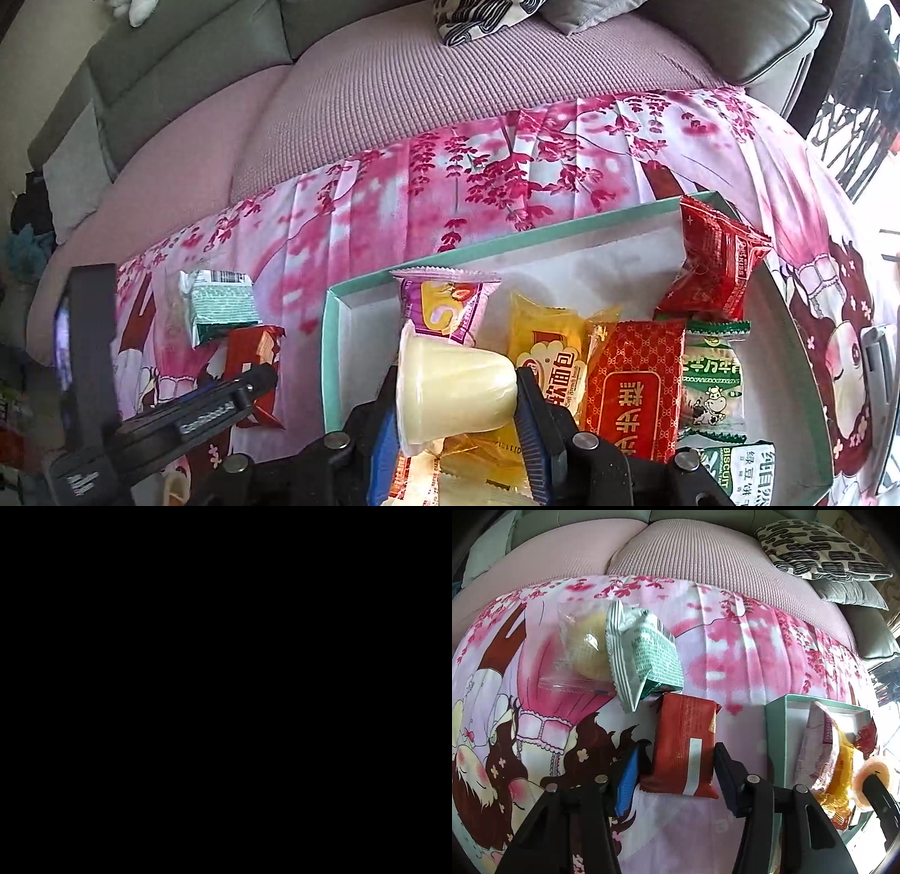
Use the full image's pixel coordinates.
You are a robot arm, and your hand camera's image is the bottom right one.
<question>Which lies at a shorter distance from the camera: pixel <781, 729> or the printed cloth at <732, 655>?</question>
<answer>pixel <781, 729></answer>
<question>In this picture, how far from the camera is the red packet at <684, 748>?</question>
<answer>approximately 10.9 cm</answer>
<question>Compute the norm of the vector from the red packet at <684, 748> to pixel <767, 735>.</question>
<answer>approximately 8.7 cm</answer>
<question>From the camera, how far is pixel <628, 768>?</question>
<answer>approximately 8.6 cm</answer>
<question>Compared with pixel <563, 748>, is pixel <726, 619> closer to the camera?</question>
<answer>no</answer>
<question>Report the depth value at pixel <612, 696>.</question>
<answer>approximately 13.4 cm</answer>
